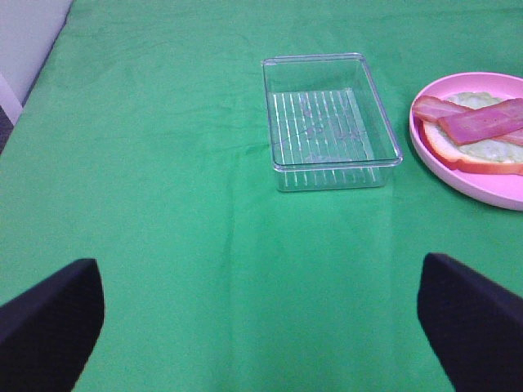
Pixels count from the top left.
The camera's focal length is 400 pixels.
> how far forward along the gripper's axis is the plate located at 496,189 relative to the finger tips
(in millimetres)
approx. 301 millimetres
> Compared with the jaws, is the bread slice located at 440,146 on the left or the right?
right
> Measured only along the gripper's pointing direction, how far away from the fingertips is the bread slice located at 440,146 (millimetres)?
approx. 335 millimetres
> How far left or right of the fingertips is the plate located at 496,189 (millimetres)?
right 259 millimetres
